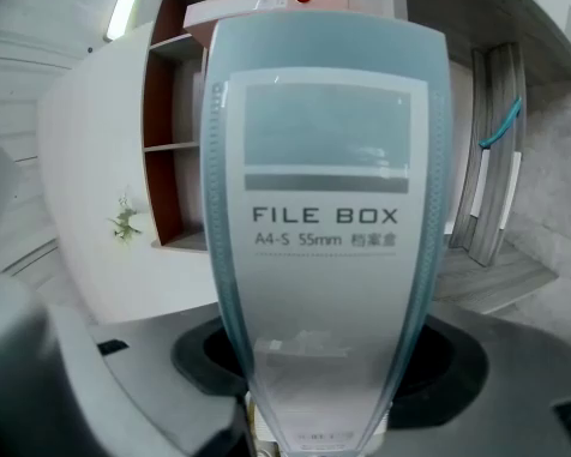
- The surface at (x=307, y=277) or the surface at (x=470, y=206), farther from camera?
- The surface at (x=470, y=206), it's more distant.
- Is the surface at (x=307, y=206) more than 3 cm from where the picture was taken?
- yes
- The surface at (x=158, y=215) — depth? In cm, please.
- 57.9 cm.
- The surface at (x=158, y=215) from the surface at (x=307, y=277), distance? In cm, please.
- Approximately 68.5 cm.
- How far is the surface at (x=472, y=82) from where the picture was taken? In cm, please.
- 31.9 cm or so.
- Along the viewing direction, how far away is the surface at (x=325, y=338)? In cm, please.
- The surface at (x=325, y=338) sits about 6.0 cm away.
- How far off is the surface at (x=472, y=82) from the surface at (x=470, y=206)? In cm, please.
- roughly 51.2 cm
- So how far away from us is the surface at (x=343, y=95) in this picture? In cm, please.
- I'd say 3.8 cm.
